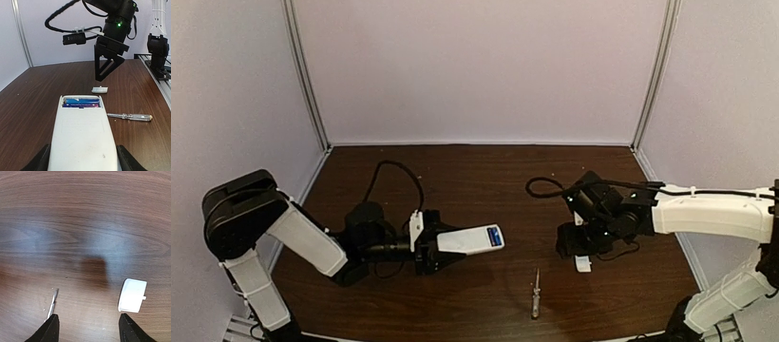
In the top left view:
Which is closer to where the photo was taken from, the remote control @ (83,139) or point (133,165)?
Point (133,165)
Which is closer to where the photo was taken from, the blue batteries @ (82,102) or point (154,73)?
The blue batteries @ (82,102)
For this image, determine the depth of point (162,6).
31.4 centimetres
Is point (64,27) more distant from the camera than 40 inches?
No
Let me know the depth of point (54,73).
57.7 centimetres
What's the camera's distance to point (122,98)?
34.0 centimetres
